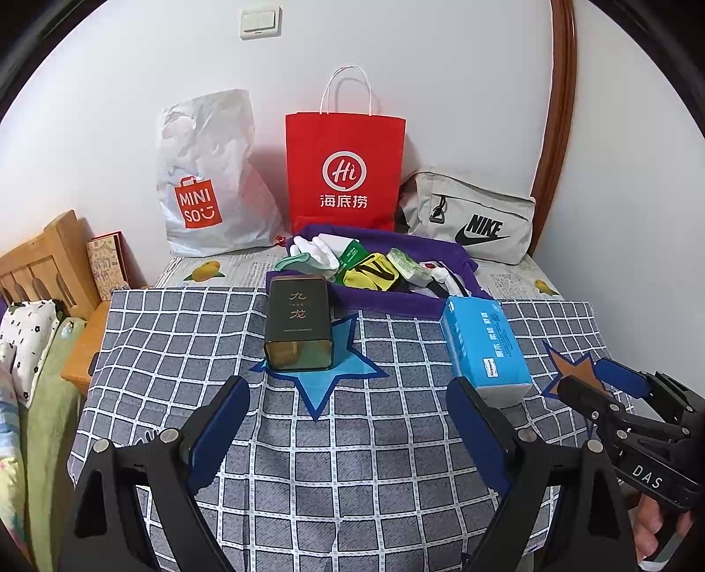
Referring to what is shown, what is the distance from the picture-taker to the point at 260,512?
0.644 ft

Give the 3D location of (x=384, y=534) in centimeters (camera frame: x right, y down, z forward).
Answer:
(3.5, 21.9, 18.8)

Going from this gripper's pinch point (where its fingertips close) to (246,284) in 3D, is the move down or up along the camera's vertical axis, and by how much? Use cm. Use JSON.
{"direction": "up", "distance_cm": 7.2}

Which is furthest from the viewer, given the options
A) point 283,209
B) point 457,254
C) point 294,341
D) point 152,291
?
point 283,209

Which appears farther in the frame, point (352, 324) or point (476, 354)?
point (352, 324)

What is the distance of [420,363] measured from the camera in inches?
13.91

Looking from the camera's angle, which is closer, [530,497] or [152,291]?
[530,497]

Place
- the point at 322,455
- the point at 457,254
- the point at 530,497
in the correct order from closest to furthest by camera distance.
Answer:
the point at 530,497 → the point at 322,455 → the point at 457,254

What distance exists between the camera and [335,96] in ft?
1.55

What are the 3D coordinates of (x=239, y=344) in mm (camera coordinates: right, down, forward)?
(-148, 53, 346)

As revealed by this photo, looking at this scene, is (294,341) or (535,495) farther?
(294,341)

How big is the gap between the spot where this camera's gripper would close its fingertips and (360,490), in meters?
0.18

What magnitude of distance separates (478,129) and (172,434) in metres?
0.79

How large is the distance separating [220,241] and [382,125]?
385mm

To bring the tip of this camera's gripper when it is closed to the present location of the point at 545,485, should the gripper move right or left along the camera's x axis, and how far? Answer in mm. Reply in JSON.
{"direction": "right", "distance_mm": 54}

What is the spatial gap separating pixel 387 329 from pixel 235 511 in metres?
0.31

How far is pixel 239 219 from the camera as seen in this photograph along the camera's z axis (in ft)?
1.50

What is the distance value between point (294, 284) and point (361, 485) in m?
0.26

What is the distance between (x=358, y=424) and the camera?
282 mm

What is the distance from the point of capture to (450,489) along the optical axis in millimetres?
226

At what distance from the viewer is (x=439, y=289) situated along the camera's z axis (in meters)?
0.46

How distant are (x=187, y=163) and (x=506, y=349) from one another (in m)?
0.56

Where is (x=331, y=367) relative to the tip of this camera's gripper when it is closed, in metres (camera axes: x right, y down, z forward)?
(-0.021, 0.045, 0.211)

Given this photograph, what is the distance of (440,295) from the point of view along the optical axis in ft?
1.48

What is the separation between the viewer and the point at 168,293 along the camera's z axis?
1.278 ft

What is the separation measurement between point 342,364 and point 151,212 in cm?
67.7

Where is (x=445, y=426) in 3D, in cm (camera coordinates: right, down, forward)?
(11.4, 14.0, 27.9)
